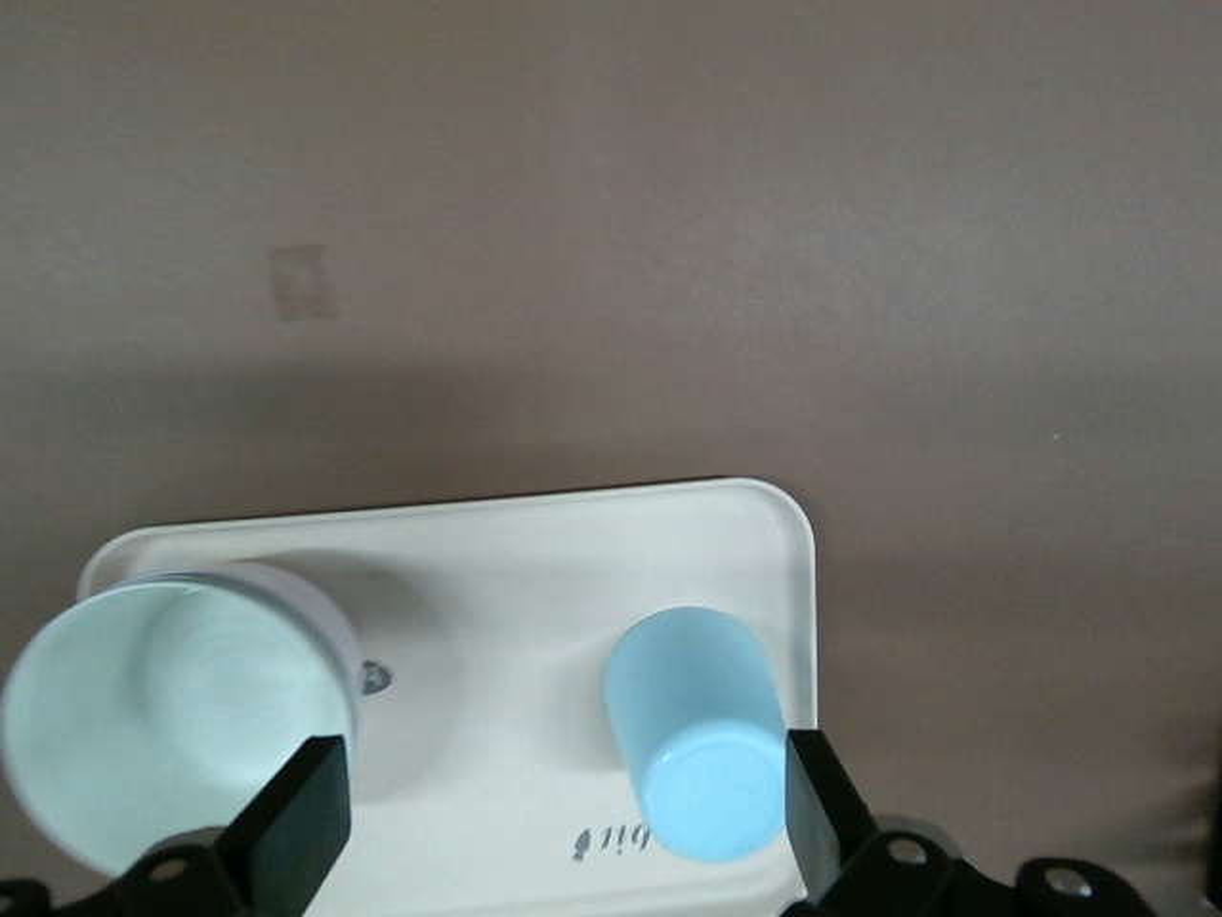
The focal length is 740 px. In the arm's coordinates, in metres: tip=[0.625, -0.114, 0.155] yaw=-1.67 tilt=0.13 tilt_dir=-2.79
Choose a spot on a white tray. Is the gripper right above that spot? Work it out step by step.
White tray: at (493, 606)
Going straight down, the gripper lands at: (571, 537)
Gap right in the image ≈ -0.034 m
Gap up in the image ≈ -0.030 m
Image right, in the arm's axes = (cos(yaw), sin(yaw)) = (cos(-1.67), sin(-1.67)) = (-0.099, -0.995)
Image up, in the arm's axes = (-sin(yaw), cos(yaw)) = (0.995, -0.099)
Move = gap right × image right + gap up × image up = -0.034 × (-0.099, -0.995) + (-0.030) × (0.995, -0.099) = (-0.026, 0.037) m
New position = tip + move = (0.625, -0.114) + (-0.026, 0.037) = (0.599, -0.077) m
Distance to move = √((-0.026)² + 0.037²) = 0.045 m
Lined up (within 0.02 m)? 0.045 ≥ 0.02, so no
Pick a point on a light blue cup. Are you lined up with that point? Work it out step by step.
Light blue cup: at (690, 692)
Going straight down, the gripper lands at: (571, 537)
Gap right in the image ≈ 0.042 m
Gap up in the image ≈ -0.042 m
Image right, in the arm's axes = (cos(yaw), sin(yaw)) = (cos(-1.67), sin(-1.67)) = (-0.099, -0.995)
Image up, in the arm's axes = (-sin(yaw), cos(yaw)) = (0.995, -0.099)
Move = gap right × image right + gap up × image up = 0.042 × (-0.099, -0.995) + (-0.042) × (0.995, -0.099) = (-0.046, -0.038) m
New position = tip + move = (0.625, -0.114) + (-0.046, -0.038) = (0.579, -0.152) m
Distance to move = √((-0.046)² + (-0.038)²) = 0.060 m
Lined up (within 0.02 m)? 0.060 ≥ 0.02, so no
